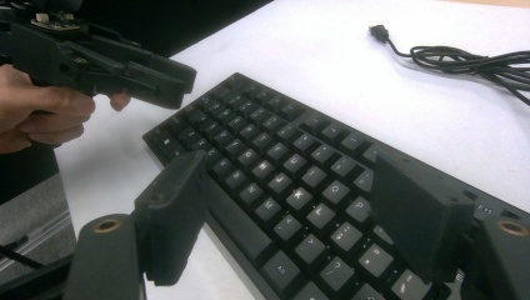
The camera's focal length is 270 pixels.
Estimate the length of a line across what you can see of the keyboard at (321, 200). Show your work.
Actual size ≈ 12.7 cm
Opposite edges: (238, 264), (391, 147)
Apparent size = √((391 - 238)² + (264 - 147)²) = 193 px
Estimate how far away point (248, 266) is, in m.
0.160
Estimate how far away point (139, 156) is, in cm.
27.7
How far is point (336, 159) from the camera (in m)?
0.194
